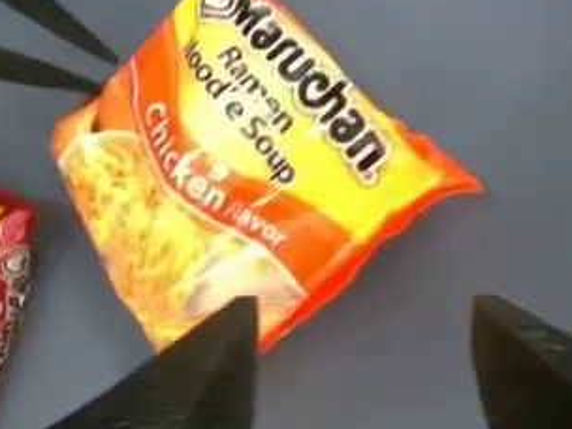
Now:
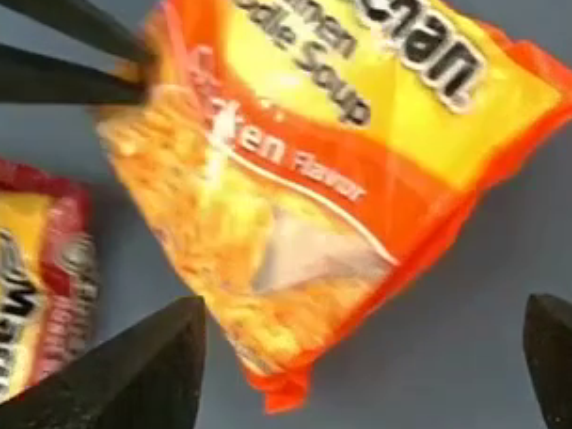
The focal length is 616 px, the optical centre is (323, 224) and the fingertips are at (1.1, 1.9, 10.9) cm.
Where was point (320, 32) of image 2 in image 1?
[263, 109]
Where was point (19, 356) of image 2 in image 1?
out of view
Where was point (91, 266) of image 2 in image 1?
[26, 277]
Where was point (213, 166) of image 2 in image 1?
[161, 206]
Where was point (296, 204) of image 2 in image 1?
[227, 243]
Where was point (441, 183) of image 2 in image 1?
[346, 236]
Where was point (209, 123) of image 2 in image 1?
[160, 170]
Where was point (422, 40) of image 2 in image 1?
[344, 126]
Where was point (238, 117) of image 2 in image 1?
[187, 169]
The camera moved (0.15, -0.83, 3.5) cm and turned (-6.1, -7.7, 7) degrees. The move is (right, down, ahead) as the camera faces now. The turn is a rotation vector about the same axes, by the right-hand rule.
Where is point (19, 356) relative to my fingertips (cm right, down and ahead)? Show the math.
Same point in image 1: out of view, so can't triangulate
Depth by eye ≈ 20.7 cm
Right of the camera = (x - centre x) · depth / focal length = (19 - 323) · 20.7 / 616 = -10.2 cm
Down from the camera = (y - centre y) · depth / focal length = (356 - 224) · 20.7 / 616 = 4.4 cm
From the fingertips = (right, down, depth) - fingertips = (-10.2, 4.4, 20.7) - (1.1, 1.9, 10.9) = (-11.3, 2.5, 9.8) cm
Would the fingertips close on that exact spot? no
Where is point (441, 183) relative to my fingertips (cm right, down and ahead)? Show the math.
Same point in image 1: (346, 236)
Lens distortion: small
Without the rotation = (346, 236) rotated by (6.1, 7.7, -7) degrees = (427, 162)
Shift in y = 162 - 183 = -21 px
Pixels from centre = 162 - 224 = -62 px
Depth = (focal length · move down - pixels from centre · move ahead) / shift = (616 · (-0.83) - (-62) · 3.5) / (-21) = (-511.28 - (-217)) / (-21) = -294.28 / (-21) = 14.0 cm
Right of the camera = (x - centre x) · depth / focal length = (441 - 323) · 14.0 / 616 = 2.7 cm
Down from the camera = (y - centre y) · depth / focal length = (183 - 224) · 14.0 / 616 = -0.9 cm
From the fingertips = (right, down, depth) - fingertips = (2.7, -0.9, 14.0) - (1.1, 1.9, 10.9) = (1.6, -2.8, 3.1) cm
Would the fingertips close on that exact spot? no
